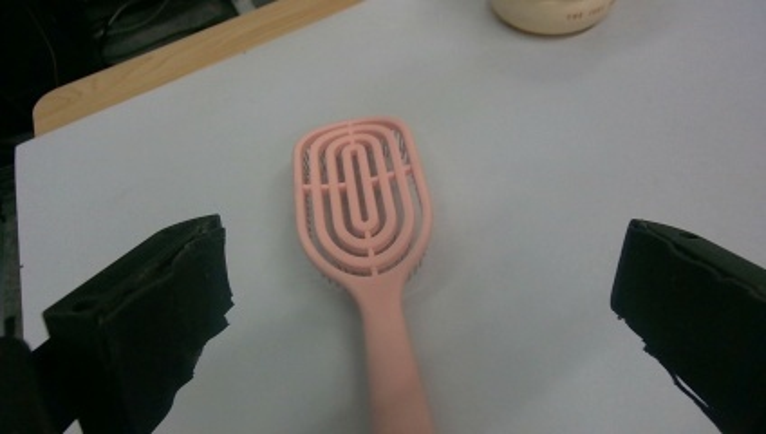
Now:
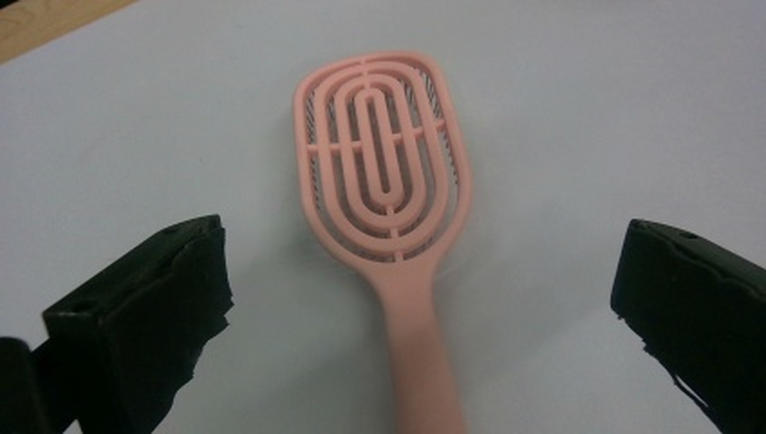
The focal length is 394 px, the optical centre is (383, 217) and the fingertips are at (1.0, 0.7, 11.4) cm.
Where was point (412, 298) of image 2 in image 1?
[385, 305]
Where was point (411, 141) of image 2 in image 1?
[385, 182]
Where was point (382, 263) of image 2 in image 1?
[361, 276]
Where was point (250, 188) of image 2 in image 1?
[254, 225]
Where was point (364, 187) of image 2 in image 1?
[347, 217]
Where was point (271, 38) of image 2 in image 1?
[277, 110]
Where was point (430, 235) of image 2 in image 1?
[401, 254]
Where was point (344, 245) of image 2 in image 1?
[330, 262]
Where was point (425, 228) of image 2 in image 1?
[395, 248]
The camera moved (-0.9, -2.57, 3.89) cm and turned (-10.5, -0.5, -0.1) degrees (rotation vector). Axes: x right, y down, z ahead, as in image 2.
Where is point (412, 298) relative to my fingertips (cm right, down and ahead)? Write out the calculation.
Same point in image 1: (385, 305)
Lens distortion: small
Corrected for the turn = (385, 305) rotated by (10.5, 0.5, 0.1) degrees = (388, 231)
Shift in y = 231 - 298 = -67 px
Pixels from centre = 231 - 217 = 14 px
Depth = (focal length * move down - pixels from centre * move ahead) / shift = (394 * (-2.57) - 14 * 3.89) / (-67) = (-1012.58 - 54.46) / (-67) = -1067.04 / (-67) = 15.9 cm
Right of the camera = (x - centre x) * depth / focal length = (412 - 383) * 15.9 / 394 = 1.2 cm
Down from the camera = (y - centre y) * depth / focal length = (298 - 217) * 15.9 / 394 = 3.3 cm
From the fingertips = (right, down, depth) - fingertips = (1.2, 3.3, 15.9) - (1.0, 0.7, 11.4) = (0.2, 2.6, 4.5) cm
Between the fingers? no
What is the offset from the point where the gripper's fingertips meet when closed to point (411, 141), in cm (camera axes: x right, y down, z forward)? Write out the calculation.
Same point in image 1: (385, 182)
Lens distortion: small
Corrected for the turn = (385, 182) rotated by (10.5, 0.5, 0.1) degrees = (389, 107)
Shift in y = 107 - 141 = -34 px
Pixels from centre = 107 - 217 = -110 px
Depth = (focal length * move down - pixels from centre * move ahead) / shift = (394 * (-2.57) - (-110) * 3.89) / (-34) = (-1012.58 - (-427.9)) / (-34) = -584.68 / (-34) = 17.2 cm
Right of the camera = (x - centre x) * depth / focal length = (411 - 383) * 17.2 / 394 = 1.2 cm
Down from the camera = (y - centre y) * depth / focal length = (141 - 217) * 17.2 / 394 = -3.3 cm
From the fingertips = (right, down, depth) - fingertips = (1.2, -3.3, 17.2) - (1.0, 0.7, 11.4) = (0.2, -4.0, 5.8) cm
Between the fingers? no
